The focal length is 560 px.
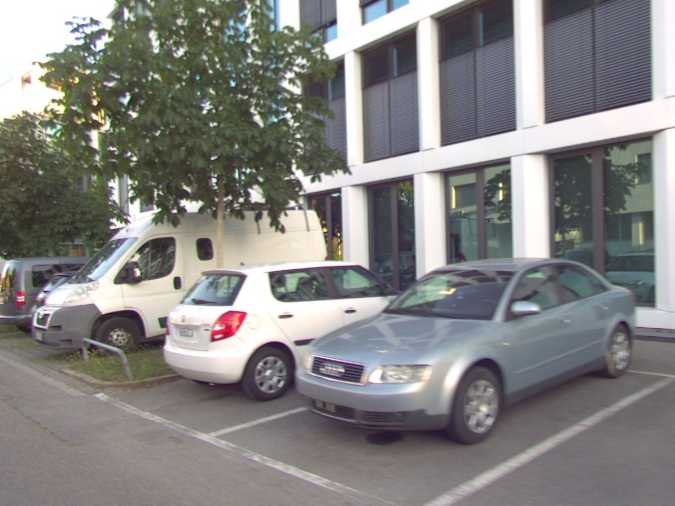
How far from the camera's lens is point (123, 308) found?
32.0 feet

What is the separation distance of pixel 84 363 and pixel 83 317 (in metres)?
0.86

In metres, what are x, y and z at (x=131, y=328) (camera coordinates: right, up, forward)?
(-3.43, -1.24, 9.86)

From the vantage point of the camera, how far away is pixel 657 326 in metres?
8.71

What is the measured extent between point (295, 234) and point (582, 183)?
8344 mm

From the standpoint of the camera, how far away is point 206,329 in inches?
240

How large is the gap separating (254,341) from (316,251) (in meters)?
6.27

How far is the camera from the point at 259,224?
11.5m

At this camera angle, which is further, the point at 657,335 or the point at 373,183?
the point at 373,183

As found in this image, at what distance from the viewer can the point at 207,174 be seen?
368 inches

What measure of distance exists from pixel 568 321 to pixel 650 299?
15.7ft

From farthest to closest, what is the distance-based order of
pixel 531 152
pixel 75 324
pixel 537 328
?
pixel 531 152 → pixel 75 324 → pixel 537 328

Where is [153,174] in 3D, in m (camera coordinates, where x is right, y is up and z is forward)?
(-3.01, 1.27, 9.74)

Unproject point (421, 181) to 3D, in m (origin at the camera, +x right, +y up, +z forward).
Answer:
(1.95, 1.60, 12.85)

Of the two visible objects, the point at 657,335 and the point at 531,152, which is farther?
the point at 531,152

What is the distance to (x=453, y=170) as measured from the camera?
12453 mm

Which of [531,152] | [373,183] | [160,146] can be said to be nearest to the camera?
[160,146]

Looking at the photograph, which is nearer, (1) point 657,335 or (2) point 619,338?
(2) point 619,338

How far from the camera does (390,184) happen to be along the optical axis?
14.2 m

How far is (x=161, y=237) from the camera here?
10323 mm

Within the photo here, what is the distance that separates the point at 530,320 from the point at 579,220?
1145 cm

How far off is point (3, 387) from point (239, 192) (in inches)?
165

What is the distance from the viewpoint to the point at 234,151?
8034 millimetres
